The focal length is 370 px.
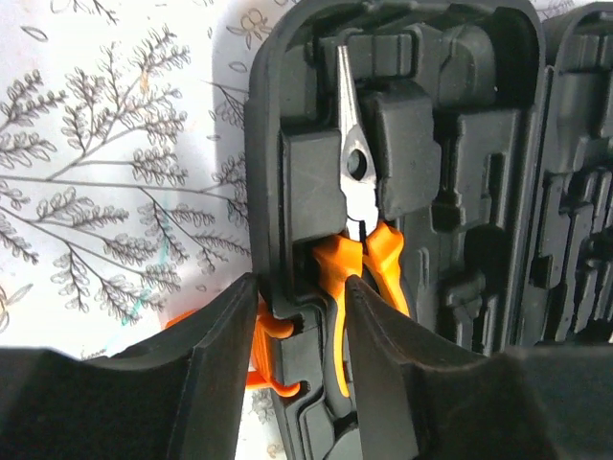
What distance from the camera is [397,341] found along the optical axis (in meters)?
0.081

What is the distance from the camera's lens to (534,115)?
0.585ft

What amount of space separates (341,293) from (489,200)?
102 mm

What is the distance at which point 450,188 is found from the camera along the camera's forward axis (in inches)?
6.83

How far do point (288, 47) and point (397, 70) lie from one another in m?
0.053

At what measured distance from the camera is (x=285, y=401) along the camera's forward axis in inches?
6.21

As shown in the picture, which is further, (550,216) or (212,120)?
(550,216)

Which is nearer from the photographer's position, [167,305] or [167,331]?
[167,331]

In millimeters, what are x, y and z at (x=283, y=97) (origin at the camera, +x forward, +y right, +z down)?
(136, -9, -51)

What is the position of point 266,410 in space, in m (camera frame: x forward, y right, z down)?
(0.186, -0.021, 0.088)

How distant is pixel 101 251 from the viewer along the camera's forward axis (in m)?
0.129

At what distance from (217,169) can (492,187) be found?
0.463 feet

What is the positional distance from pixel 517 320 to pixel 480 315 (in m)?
0.035

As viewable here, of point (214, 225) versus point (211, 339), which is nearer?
point (211, 339)

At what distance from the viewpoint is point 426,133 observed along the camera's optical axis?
6.09 inches

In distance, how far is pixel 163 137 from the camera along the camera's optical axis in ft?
0.425

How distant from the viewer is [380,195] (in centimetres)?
15.3
